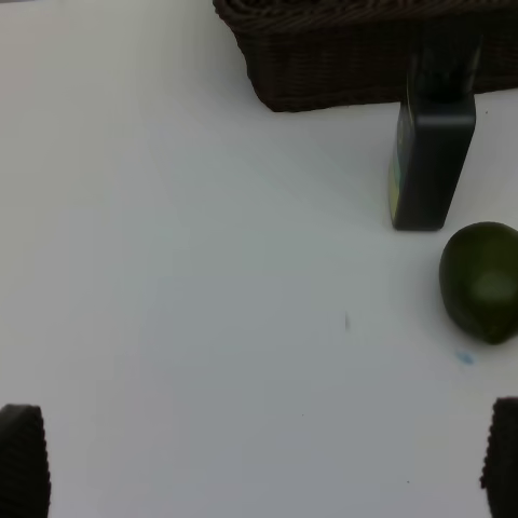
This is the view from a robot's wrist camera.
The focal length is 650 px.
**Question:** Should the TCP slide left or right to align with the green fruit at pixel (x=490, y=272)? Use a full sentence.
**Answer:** The lateral correction needed for the green fruit at pixel (x=490, y=272) is to the right.

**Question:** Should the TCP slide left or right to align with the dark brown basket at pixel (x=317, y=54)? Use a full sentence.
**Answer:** The lateral correction needed for the dark brown basket at pixel (x=317, y=54) is to the right.

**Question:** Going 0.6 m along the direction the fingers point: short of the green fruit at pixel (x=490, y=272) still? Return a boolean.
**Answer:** false

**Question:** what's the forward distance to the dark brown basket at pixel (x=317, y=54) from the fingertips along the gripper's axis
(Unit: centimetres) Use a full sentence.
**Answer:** The gripper's remaining advance to be level with the dark brown basket at pixel (x=317, y=54) is 38.0 cm.

